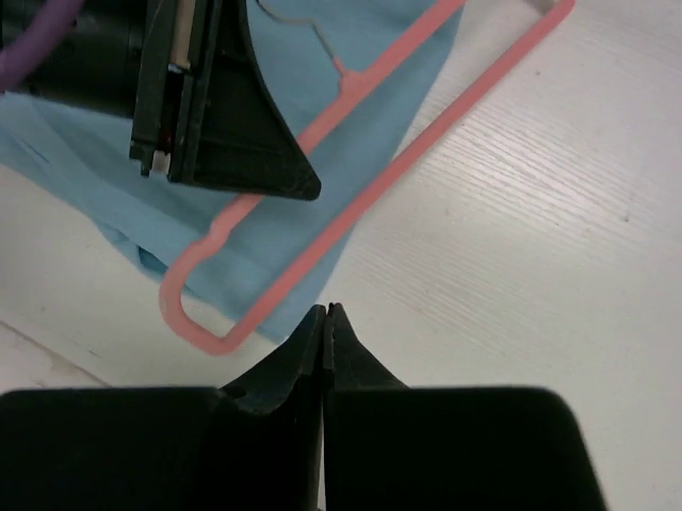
- Along the gripper's forward direction, how far do the fingertips have left to the trousers @ (353,148) in inches? Round it.
- 7 in
